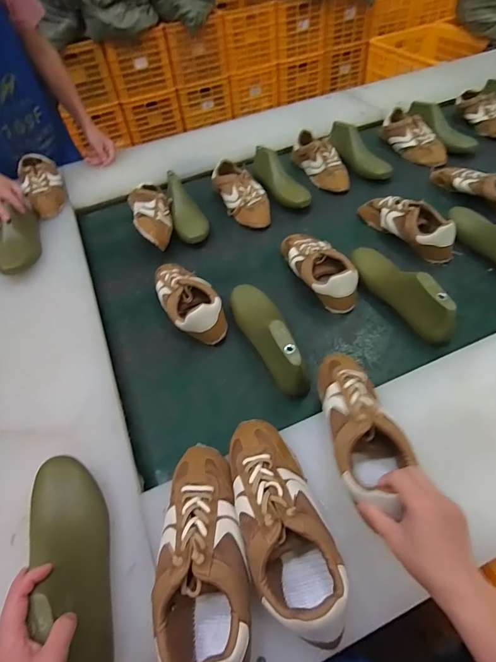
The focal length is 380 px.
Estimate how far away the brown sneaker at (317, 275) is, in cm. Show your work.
Edges: (288, 235), (354, 308)
True size across the line of sight ≈ 20.5 cm
Size in pixels = √((354 - 288)² + (308 - 235)²) = 98 px
Distance = focal length × true size / size in pixels = 380 × 20.5 / 98 = 79.5 cm
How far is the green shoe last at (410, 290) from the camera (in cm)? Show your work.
Edges: (355, 249), (451, 337)
True size across the line of sight ≈ 24.5 cm
Size in pixels = √((451 - 355)² + (337 - 249)²) = 130 px
Distance = focal length × true size / size in pixels = 380 × 24.5 / 130 = 71.6 cm
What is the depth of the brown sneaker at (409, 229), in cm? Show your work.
Edges: (361, 205), (451, 259)
True size across the line of sight ≈ 23.9 cm
Size in pixels = √((451 - 361)² + (259 - 205)²) = 105 px
Distance = focal length × true size / size in pixels = 380 × 23.9 / 105 = 86.5 cm
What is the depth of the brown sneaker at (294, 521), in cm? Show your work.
Edges: (236, 427), (335, 648)
True size across the line of sight ≈ 28.0 cm
Size in pixels = √((335 - 236)² + (648 - 427)²) = 242 px
Distance = focal length × true size / size in pixels = 380 × 28.0 / 242 = 44.0 cm
